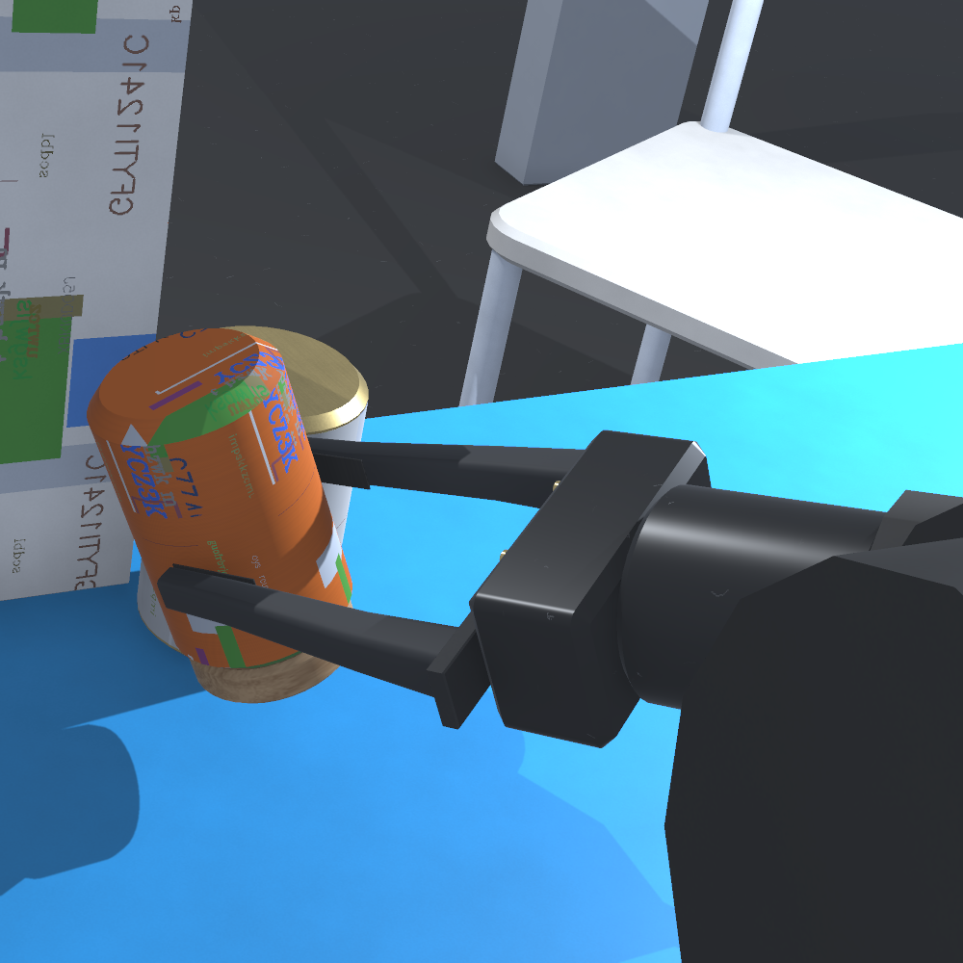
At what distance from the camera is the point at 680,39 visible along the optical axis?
2.785m

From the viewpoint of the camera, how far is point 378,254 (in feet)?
8.115

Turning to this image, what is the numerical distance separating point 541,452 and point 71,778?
0.641ft

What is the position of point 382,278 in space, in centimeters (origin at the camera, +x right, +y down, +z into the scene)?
(-13.2, -27.0, 241.1)

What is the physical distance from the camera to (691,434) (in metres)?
0.902

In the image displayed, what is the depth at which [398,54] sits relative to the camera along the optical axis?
319.8cm

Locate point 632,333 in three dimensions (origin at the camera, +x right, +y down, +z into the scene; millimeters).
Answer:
(201, -197, 2415)

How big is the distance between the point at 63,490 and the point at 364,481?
13.4 centimetres

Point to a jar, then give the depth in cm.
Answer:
(221, 494), 55.4 cm

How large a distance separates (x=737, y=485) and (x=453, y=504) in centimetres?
14.9

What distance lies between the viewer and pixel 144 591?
0.678 meters

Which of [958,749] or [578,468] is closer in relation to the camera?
[958,749]

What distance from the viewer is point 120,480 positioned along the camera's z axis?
560mm

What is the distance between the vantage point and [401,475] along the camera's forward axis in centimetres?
59.5

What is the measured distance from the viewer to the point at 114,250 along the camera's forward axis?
24.60 inches

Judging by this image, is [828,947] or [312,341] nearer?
[828,947]

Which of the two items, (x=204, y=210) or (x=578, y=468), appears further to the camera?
(x=204, y=210)

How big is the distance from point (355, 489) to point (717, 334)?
651 millimetres
